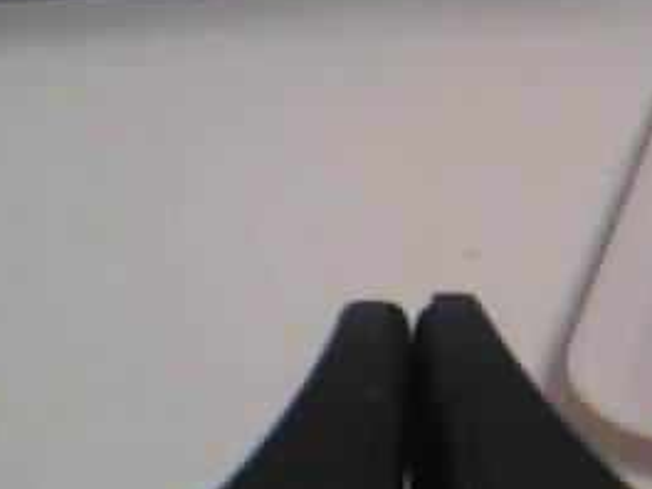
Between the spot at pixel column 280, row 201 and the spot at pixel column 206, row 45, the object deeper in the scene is the spot at pixel column 206, row 45.
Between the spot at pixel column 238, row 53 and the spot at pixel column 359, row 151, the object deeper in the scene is the spot at pixel column 238, row 53.
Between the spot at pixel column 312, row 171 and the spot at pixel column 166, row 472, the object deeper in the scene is the spot at pixel column 312, row 171.
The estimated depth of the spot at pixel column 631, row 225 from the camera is 46.5 cm.
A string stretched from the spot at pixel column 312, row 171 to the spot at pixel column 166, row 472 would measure 17.2 cm.
